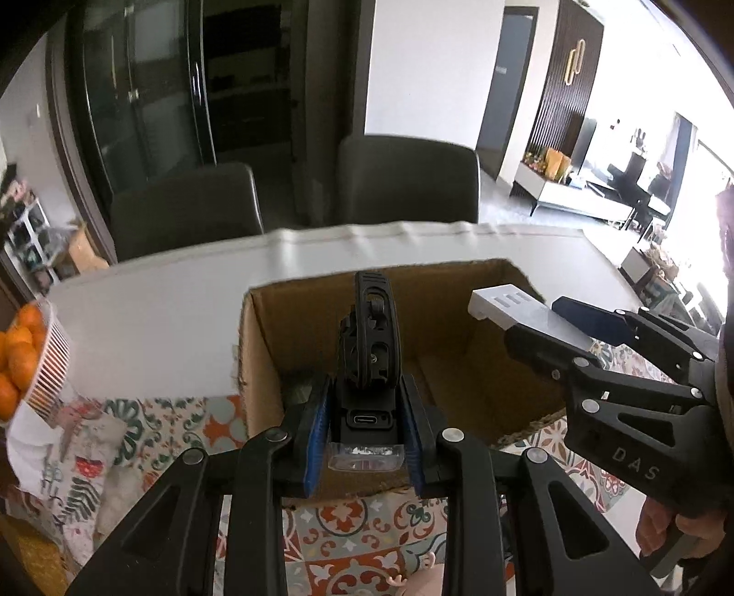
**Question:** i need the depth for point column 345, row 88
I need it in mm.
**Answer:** 1001 millimetres

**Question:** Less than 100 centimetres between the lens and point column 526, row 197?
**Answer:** no

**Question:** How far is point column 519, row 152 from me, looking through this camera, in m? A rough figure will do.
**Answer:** 2.08 metres

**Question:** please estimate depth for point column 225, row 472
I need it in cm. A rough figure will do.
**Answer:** 6 centimetres

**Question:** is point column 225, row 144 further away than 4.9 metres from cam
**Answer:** no

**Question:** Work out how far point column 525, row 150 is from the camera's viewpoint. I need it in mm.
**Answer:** 2002 millimetres

